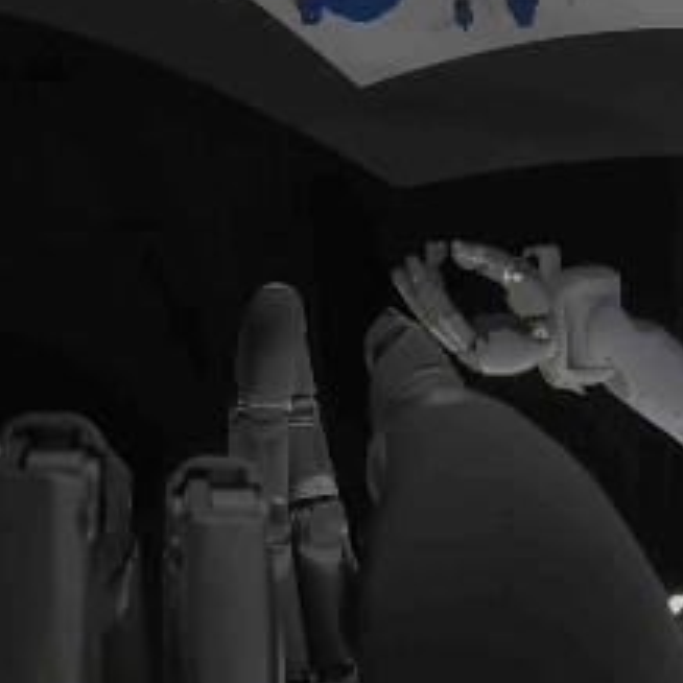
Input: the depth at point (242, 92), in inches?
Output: 17.1in
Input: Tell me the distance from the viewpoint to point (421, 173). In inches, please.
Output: 31.1in
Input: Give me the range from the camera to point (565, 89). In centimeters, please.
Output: 44.4cm
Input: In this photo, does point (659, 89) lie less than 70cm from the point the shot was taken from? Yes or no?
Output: Yes
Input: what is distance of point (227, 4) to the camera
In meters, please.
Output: 0.296m
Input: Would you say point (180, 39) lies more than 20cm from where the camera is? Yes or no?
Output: Yes
